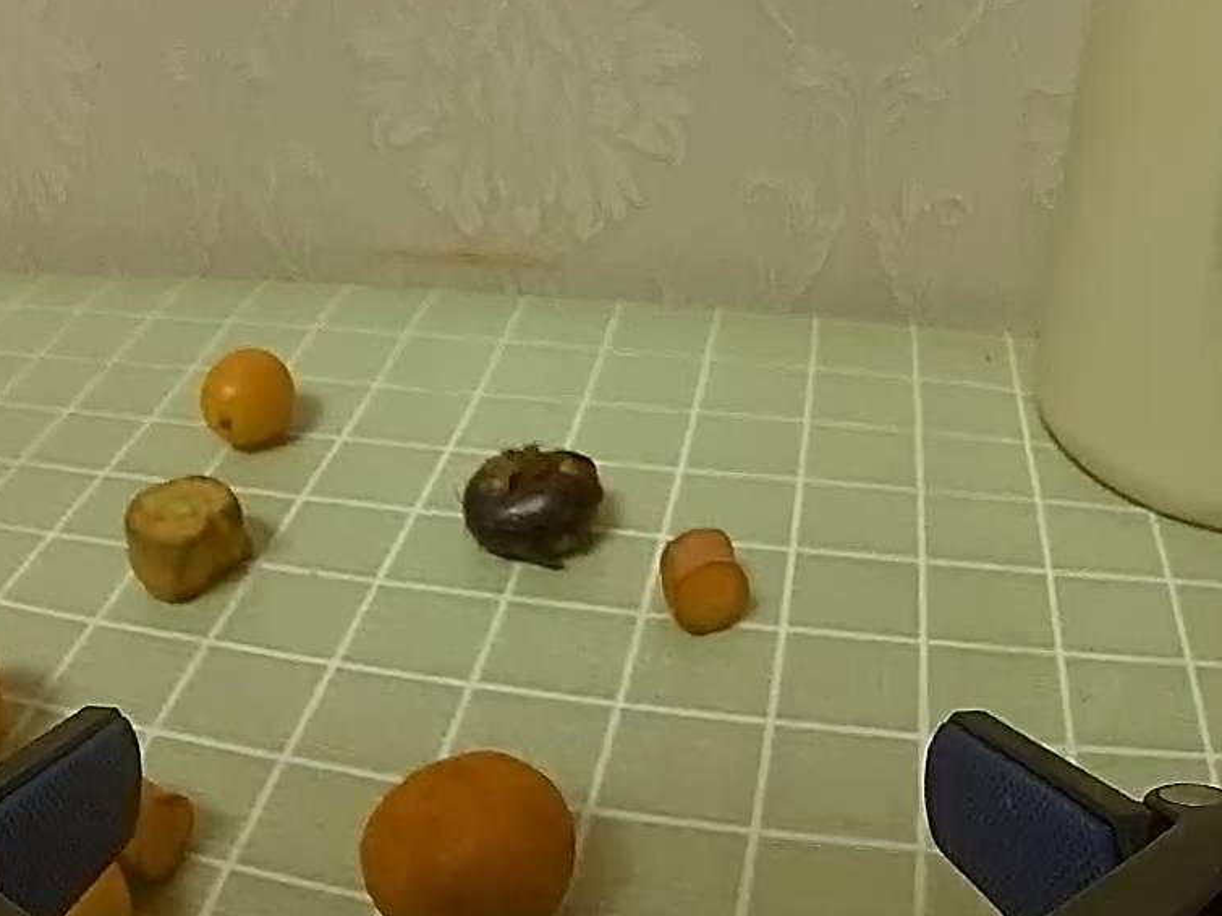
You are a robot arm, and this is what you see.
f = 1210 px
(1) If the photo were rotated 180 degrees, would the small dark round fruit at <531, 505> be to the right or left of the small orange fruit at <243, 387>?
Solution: left
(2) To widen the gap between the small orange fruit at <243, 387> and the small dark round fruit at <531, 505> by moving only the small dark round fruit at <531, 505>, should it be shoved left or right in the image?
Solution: right
